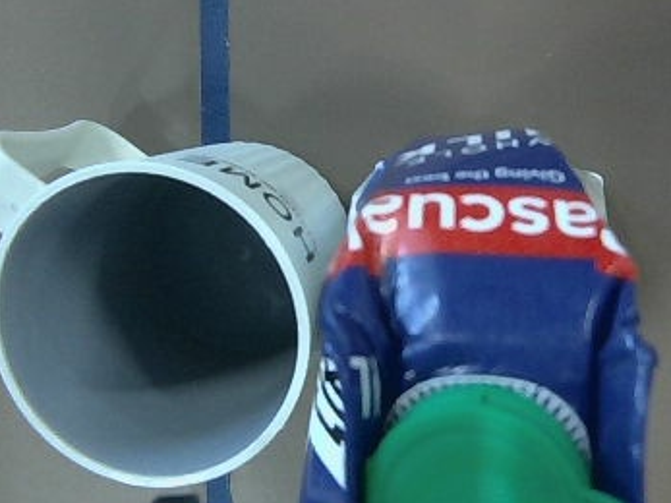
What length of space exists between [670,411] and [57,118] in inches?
9.24

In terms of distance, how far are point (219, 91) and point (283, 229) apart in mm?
100

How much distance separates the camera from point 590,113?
0.933ft

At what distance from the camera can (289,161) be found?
0.953 feet

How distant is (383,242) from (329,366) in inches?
0.93

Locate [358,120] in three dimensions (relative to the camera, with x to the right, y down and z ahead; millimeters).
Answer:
(8, -44, 299)

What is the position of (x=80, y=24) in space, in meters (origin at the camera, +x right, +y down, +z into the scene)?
(-0.088, -0.079, 0.309)

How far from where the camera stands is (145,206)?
0.962ft

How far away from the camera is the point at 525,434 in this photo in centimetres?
12.1

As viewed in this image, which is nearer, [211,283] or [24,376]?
[24,376]

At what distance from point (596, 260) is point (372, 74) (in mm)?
169

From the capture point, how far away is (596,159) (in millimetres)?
287

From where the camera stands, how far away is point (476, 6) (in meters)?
0.284

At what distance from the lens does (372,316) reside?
14.1cm

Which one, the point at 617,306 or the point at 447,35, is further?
the point at 447,35

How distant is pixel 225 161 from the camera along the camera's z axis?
0.822 feet

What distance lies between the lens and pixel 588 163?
0.945 ft

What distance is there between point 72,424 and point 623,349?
0.503ft

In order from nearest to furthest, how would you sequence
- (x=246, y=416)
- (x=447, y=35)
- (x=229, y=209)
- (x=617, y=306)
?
(x=617, y=306), (x=246, y=416), (x=447, y=35), (x=229, y=209)

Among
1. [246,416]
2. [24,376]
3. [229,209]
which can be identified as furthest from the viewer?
[229,209]

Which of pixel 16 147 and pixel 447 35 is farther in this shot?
pixel 447 35

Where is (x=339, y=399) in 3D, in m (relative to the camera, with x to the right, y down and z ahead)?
(0.001, 0.022, 0.135)
